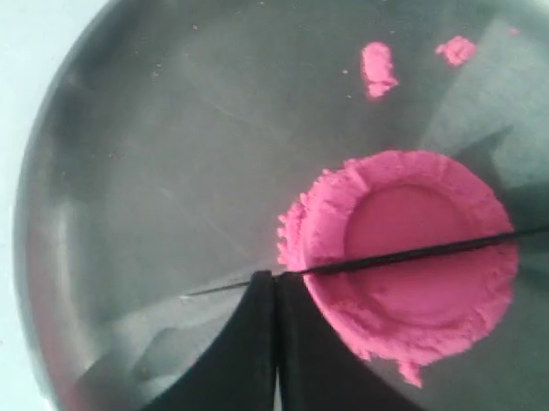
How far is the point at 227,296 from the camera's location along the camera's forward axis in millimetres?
168

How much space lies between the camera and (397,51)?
0.613ft

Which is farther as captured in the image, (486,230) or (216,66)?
(216,66)

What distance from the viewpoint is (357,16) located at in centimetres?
18.9

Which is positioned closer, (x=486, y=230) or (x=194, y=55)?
(x=486, y=230)

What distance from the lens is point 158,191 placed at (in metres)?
0.173

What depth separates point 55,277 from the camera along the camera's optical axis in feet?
0.570

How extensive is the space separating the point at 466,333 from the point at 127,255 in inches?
4.80

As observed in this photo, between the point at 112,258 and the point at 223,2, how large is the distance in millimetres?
113

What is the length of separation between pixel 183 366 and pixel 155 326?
18 millimetres

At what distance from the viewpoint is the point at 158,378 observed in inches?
6.58

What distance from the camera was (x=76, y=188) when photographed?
0.179 meters

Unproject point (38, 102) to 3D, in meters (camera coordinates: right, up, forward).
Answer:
(-0.098, 0.043, 0.187)

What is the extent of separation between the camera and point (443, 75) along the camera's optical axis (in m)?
0.186

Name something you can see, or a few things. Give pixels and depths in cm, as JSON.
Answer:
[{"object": "thin blade", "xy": [418, 251], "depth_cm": 14.7}, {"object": "plate", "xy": [163, 169], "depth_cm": 17.5}, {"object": "dough", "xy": [409, 298], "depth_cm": 14.8}]

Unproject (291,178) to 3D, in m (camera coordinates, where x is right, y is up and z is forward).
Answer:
(0.007, 0.011, 0.175)
